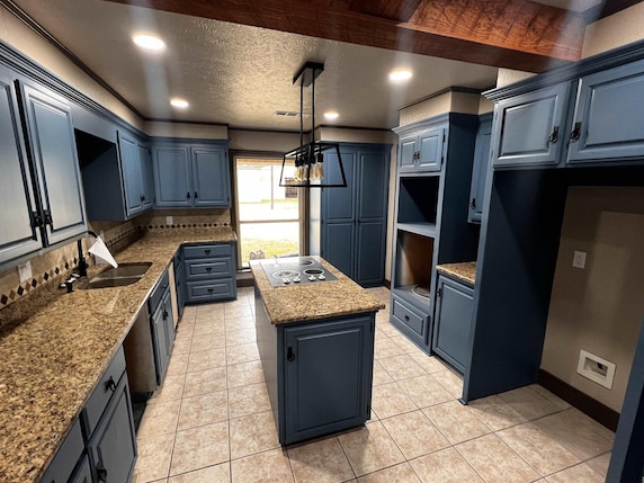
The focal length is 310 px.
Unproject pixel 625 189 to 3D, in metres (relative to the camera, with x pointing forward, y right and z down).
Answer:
(1.94, 1.93, -0.33)

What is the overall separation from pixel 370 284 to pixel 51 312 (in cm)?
384

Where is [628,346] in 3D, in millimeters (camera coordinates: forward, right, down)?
(1967, 1989, 680)

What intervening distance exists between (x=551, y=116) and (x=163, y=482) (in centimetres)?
293

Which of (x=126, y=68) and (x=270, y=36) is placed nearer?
(x=270, y=36)

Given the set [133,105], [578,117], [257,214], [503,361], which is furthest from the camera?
[257,214]

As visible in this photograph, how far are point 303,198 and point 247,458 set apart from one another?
3.75m

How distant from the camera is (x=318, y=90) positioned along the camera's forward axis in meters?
2.71

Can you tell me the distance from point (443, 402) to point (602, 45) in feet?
7.81

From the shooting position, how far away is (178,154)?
13.1ft

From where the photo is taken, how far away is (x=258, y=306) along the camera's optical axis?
2.56 metres

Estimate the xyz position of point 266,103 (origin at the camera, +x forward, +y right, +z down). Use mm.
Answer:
(3122, -556, -1386)

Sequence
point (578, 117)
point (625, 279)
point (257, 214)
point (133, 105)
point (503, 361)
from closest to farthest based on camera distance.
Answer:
point (578, 117)
point (625, 279)
point (503, 361)
point (133, 105)
point (257, 214)

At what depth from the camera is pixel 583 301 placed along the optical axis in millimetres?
2210

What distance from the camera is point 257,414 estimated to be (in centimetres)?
222

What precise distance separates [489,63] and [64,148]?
239 centimetres

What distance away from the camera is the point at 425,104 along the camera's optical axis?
2967mm

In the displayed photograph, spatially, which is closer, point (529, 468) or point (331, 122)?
point (529, 468)

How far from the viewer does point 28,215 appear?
1460mm

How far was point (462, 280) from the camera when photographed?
8.19ft

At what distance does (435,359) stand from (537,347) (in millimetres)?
849

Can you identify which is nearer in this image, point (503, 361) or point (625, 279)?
point (625, 279)

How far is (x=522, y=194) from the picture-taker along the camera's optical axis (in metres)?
2.16
